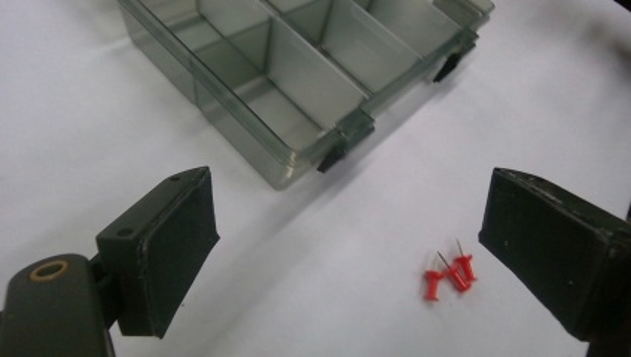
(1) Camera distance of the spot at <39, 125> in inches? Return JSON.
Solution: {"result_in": 5.8}
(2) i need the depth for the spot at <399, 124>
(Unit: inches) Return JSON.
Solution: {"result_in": 8.2}
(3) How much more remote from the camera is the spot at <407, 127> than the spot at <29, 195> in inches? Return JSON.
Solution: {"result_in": 2.9}
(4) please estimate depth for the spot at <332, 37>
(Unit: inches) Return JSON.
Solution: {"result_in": 8.1}
